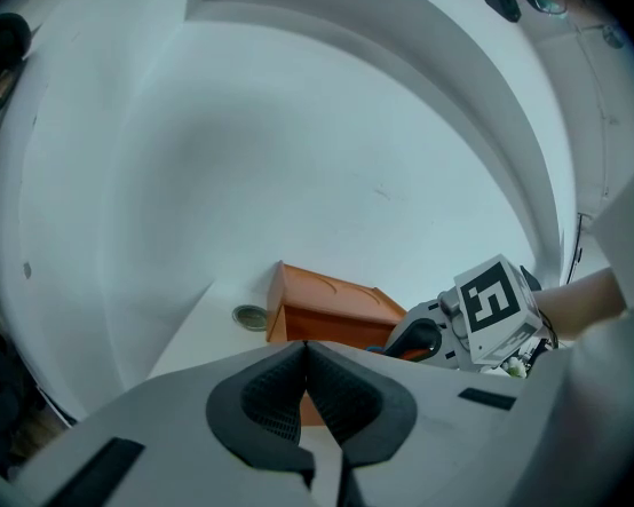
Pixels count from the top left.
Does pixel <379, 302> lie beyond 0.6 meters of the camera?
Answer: Nope
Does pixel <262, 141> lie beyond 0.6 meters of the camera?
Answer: Nope
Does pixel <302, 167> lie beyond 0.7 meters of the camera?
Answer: Nope
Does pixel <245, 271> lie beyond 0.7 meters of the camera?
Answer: Nope
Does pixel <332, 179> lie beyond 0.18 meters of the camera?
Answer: Yep
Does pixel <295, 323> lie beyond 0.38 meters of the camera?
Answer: Nope
